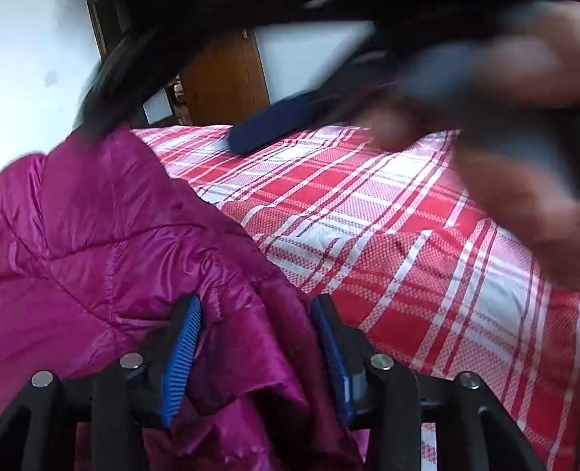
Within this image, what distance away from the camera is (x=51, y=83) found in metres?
1.432

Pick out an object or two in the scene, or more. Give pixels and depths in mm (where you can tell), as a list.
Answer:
- wooden door [225,75]: 2228 mm
- magenta quilted puffer jacket [89,247]

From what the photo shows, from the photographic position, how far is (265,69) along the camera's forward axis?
7.149 ft

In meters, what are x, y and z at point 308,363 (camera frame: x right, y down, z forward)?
(0.007, 0.044, 0.101)

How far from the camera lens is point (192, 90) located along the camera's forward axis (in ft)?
8.242

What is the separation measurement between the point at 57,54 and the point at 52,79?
193 mm

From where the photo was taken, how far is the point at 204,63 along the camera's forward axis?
7.395 ft

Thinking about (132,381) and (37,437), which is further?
(132,381)

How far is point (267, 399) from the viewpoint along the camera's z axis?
9.3 cm

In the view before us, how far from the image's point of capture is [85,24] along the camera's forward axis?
1.464 m

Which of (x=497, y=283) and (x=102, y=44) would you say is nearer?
(x=497, y=283)

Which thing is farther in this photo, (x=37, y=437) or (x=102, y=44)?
(x=102, y=44)

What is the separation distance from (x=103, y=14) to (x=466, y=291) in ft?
8.834

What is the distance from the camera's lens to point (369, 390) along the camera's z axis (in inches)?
3.00

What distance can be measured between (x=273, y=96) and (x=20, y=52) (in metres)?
1.970

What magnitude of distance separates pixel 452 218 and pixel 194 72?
8.931 ft

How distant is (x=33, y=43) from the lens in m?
1.210

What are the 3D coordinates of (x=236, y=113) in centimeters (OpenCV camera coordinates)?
(-42.8, -101.0, 240.1)
